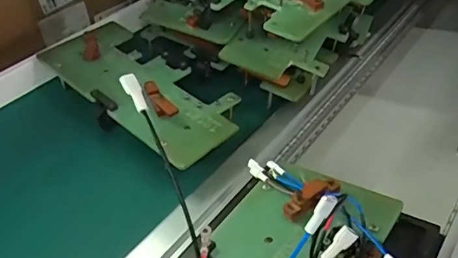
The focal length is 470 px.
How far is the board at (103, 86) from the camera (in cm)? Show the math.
Opposite edges: (76, 36), (219, 145)
Real size ~ 23.0 cm
Apparent size = sqrt((219 - 76)**2 + (145 - 36)**2) = 180 px
Distance = focal length * real size / apparent size = 470 * 23.0 / 180 = 60.1 cm
